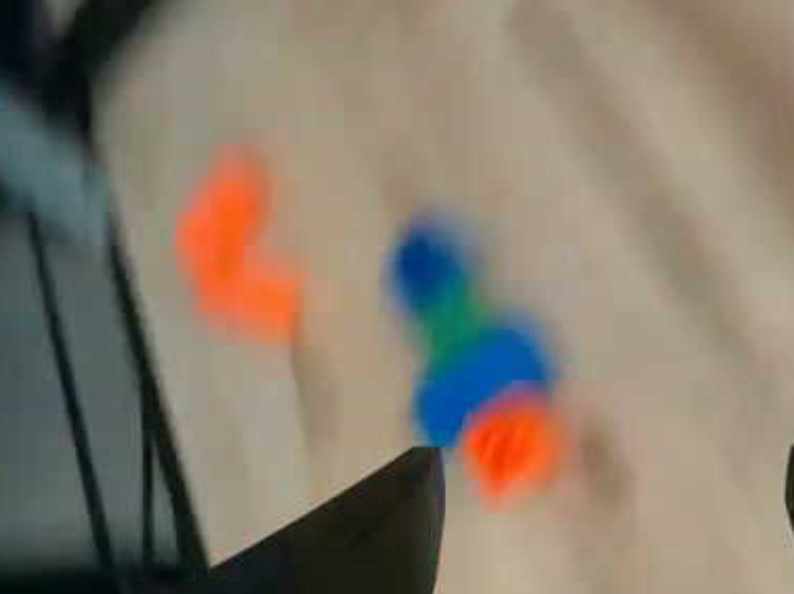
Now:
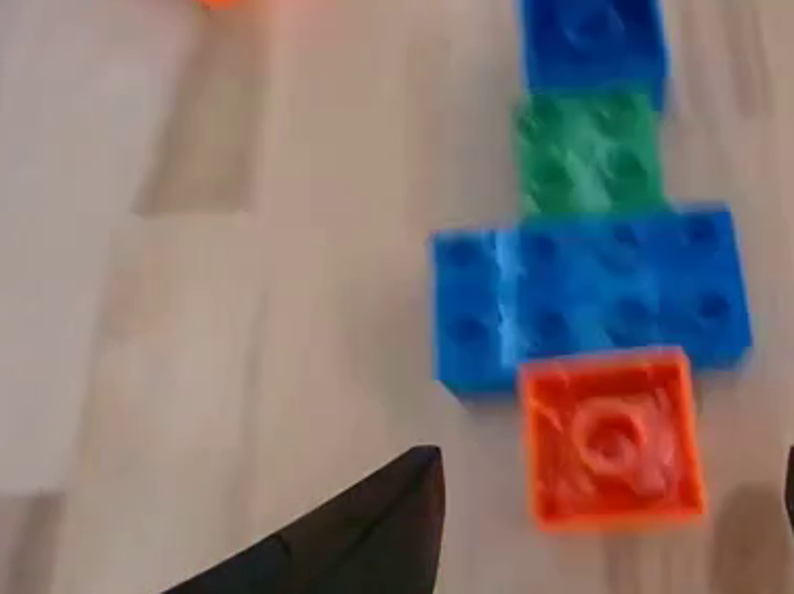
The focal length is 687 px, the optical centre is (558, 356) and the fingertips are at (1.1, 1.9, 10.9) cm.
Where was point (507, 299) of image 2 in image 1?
[440, 397]
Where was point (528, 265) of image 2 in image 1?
[442, 378]
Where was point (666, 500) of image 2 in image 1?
[556, 450]
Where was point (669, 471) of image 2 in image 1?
[550, 439]
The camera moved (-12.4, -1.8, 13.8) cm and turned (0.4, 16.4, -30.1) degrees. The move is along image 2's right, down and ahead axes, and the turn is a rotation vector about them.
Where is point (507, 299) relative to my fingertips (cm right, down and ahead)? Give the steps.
Same point in image 1: (440, 397)
Lens distortion: small
With the camera's turn undone = (440, 397) rotated by (-0.4, -16.4, 30.1) degrees = (224, 281)
Shift in x = 224 - 507 = -283 px
Pixels from centre = 224 - 558 = -334 px
Depth = (focal length * move right - pixels from centre * move ahead) / shift = (687 * (-12.4) - (-334) * 13.8) / (-283) = (-8518.8 - (-4609.2)) / (-283) = -3909.6 / (-283) = 13.8 cm
Right of the camera = (x - centre x) * depth / focal length = (507 - 558) * 13.8 / 687 = -1.0 cm
Down from the camera = (y - centre y) * depth / focal length = (299 - 356) * 13.8 / 687 = -1.1 cm
Offset = (right, down, depth) - fingertips = (-1.0, -1.1, 13.8) - (1.1, 1.9, 10.9) = (-2.1, -3.0, 2.9) cm
Between the fingers? no
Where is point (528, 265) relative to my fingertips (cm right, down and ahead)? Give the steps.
Same point in image 1: (442, 378)
Lens distortion: small
With the camera's turn undone = (442, 378) rotated by (-0.4, -16.4, 30.1) degrees = (237, 264)
Shift in x = 237 - 528 = -291 px
Pixels from centre = 237 - 558 = -321 px
Depth = (focal length * move right - pixels from centre * move ahead) / shift = (687 * (-12.4) - (-321) * 13.8) / (-291) = (-8518.8 - (-4429.8)) / (-291) = -4089 / (-291) = 14.1 cm
Right of the camera = (x - centre x) * depth / focal length = (528 - 558) * 14.1 / 687 = -0.6 cm
Down from the camera = (y - centre y) * depth / focal length = (265 - 356) * 14.1 / 687 = -1.9 cm
Offset = (right, down, depth) - fingertips = (-0.6, -1.9, 14.1) - (1.1, 1.9, 10.9) = (-1.7, -3.8, 3.2) cm
Between the fingers? no
